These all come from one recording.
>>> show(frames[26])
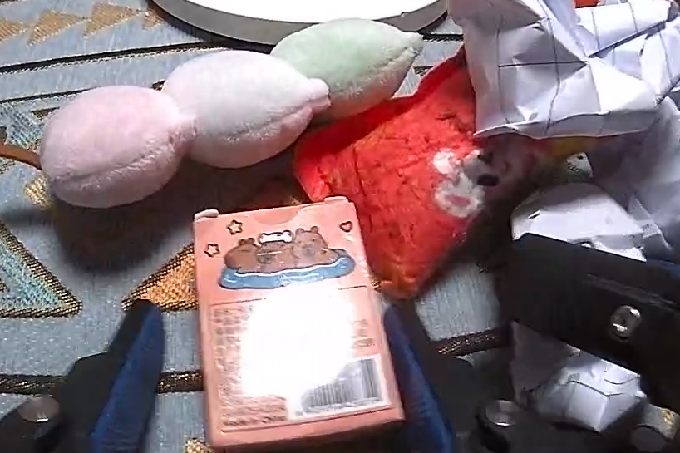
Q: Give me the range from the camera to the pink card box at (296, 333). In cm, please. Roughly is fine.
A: about 10cm
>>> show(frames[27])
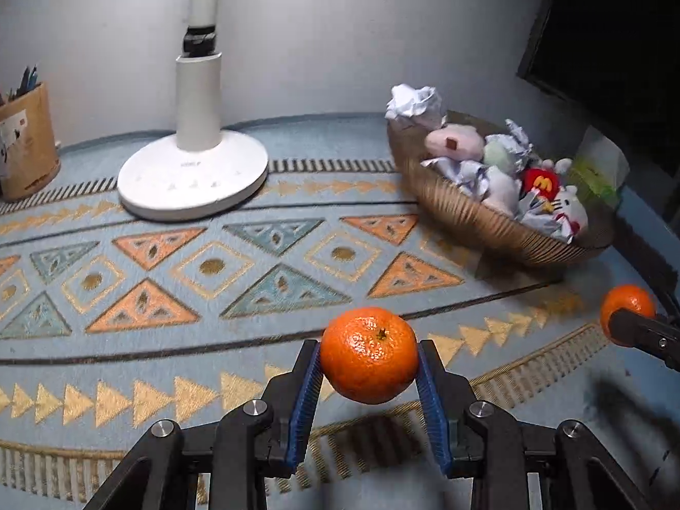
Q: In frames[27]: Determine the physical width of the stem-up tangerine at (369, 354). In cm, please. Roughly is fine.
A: about 3cm
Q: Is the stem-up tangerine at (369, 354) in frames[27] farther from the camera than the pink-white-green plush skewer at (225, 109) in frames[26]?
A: no
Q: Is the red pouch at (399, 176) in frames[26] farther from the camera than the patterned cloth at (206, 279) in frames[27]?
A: no
